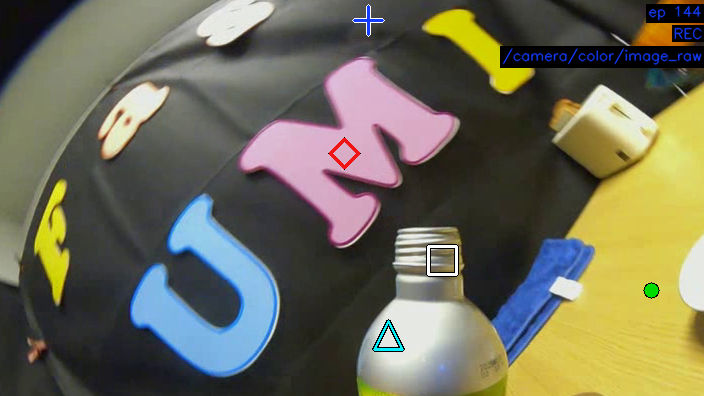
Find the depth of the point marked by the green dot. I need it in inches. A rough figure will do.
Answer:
I'd say 8 inches.
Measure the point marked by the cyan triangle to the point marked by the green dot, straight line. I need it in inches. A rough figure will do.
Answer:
It's about 11 inches.
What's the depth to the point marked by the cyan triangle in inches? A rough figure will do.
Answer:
It's roughly 4 inches from the lens.
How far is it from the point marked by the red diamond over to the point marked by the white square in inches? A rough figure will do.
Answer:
About 22 inches, straight-line.
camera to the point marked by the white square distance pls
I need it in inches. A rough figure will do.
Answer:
4 inches or so.
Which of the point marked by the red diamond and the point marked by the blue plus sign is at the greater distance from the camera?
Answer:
The point marked by the blue plus sign is further away.
